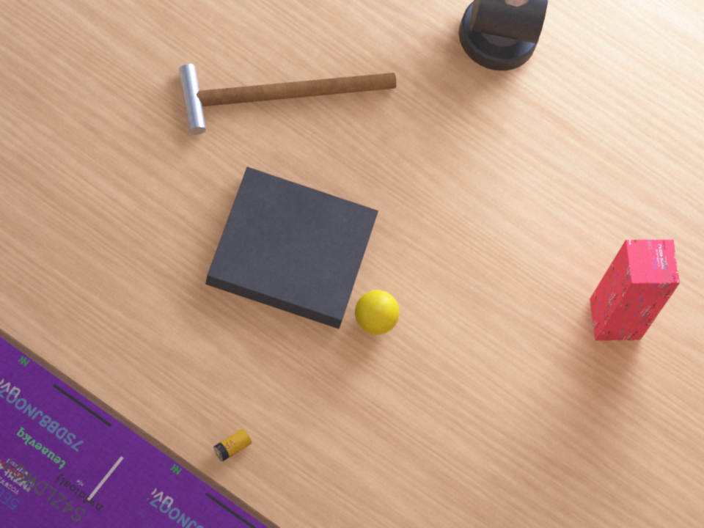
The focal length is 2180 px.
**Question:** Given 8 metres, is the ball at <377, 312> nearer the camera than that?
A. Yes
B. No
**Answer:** A. Yes

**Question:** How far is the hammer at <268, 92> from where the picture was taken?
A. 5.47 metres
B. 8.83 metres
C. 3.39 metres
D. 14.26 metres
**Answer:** C. 3.39 metres

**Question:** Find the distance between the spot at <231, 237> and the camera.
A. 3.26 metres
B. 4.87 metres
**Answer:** A. 3.26 metres

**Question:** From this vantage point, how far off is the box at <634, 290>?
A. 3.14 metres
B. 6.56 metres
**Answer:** A. 3.14 metres

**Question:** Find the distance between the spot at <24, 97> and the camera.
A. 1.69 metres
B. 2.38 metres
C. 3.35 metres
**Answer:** C. 3.35 metres

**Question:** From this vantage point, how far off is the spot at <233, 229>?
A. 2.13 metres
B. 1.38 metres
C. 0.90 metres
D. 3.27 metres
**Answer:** D. 3.27 metres

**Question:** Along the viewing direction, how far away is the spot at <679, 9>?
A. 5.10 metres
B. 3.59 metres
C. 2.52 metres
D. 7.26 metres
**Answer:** B. 3.59 metres

